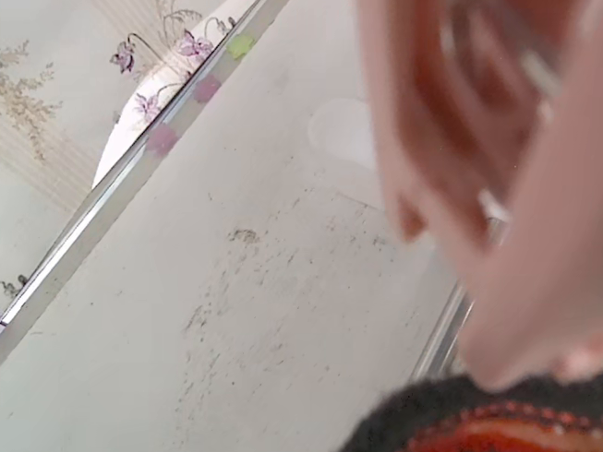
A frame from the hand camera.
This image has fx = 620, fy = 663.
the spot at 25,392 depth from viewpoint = 38.5 centimetres
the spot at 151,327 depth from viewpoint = 36.8 centimetres
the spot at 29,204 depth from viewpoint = 44.0 centimetres
